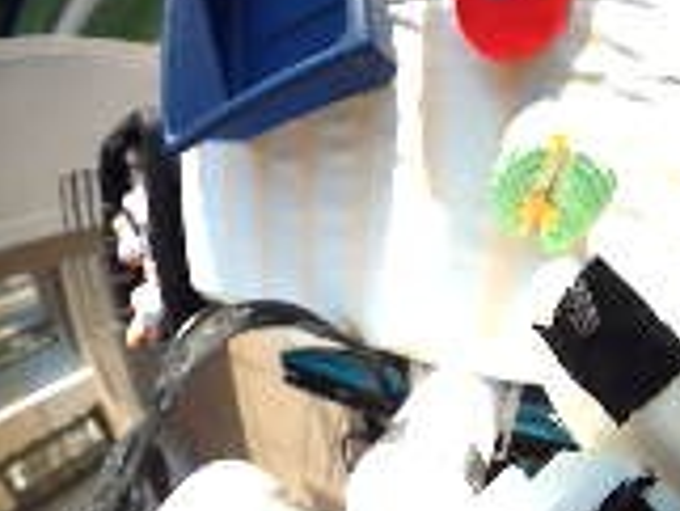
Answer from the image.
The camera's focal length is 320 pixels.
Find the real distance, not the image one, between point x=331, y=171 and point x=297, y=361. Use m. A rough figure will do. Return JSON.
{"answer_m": 0.32}
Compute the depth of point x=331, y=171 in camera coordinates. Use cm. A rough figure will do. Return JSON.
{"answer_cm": 31}
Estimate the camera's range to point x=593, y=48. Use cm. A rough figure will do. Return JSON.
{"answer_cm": 17}
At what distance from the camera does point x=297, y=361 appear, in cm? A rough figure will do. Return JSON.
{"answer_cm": 50}
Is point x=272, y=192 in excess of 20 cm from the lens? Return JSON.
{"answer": true}
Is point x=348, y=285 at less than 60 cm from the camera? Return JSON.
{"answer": true}
